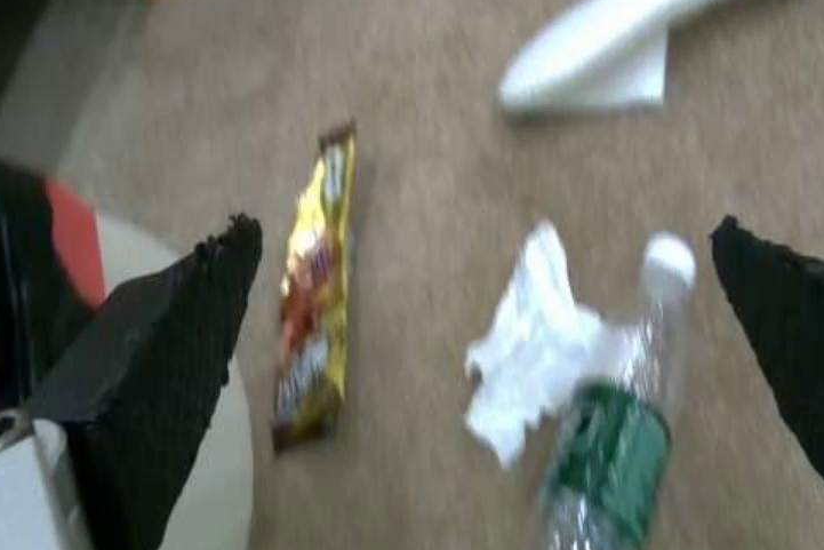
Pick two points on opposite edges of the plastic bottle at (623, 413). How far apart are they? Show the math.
Actual size: about 5.1 cm
Edge pixels: (571, 399), (668, 426)
Size in pixels = sqrt((668 - 571)^2 + (426 - 399)^2) = 101 px
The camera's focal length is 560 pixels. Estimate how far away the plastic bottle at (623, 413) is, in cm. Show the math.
Depth = focal length * actual size / size in pixels = 560 * 5.1 / 101 = 28.3 cm
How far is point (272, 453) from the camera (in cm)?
41.1
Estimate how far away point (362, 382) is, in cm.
41.4
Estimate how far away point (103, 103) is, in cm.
67.6
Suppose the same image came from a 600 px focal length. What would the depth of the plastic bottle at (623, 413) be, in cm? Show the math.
Depth = focal length * actual size / size in pixels = 600 * 5.1 / 101 = 30.3 cm
